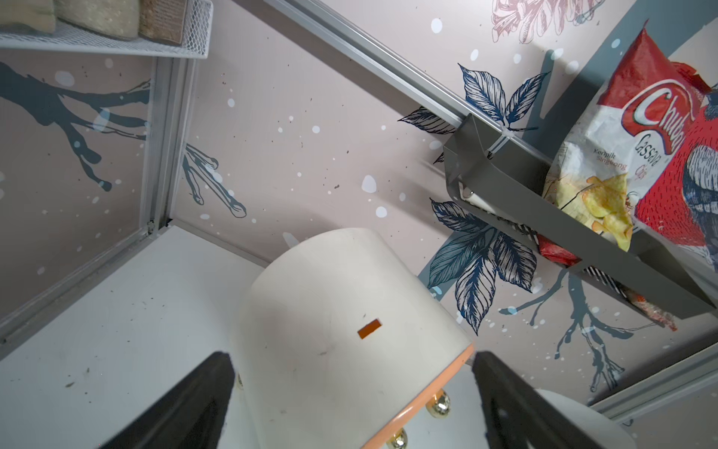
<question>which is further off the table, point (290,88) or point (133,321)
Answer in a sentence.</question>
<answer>Of point (290,88) and point (133,321), point (290,88) is higher.</answer>
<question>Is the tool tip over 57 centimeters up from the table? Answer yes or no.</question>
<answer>no</answer>
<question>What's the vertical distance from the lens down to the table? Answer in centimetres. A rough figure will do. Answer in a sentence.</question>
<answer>The camera is 40 centimeters above the table.</answer>
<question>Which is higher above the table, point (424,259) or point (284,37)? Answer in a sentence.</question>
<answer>The one that's higher is point (284,37).</answer>
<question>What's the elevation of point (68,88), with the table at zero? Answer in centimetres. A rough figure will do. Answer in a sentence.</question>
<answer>Point (68,88) is 23 centimeters above the table.</answer>
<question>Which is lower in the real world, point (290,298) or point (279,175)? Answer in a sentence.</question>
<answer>The one that's lower is point (279,175).</answer>
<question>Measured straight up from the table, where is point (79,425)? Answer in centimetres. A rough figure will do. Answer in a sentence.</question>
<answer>Point (79,425) is 0 centimeters above the table.</answer>
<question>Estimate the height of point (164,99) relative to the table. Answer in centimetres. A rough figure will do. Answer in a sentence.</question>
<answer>Point (164,99) is 21 centimeters above the table.</answer>
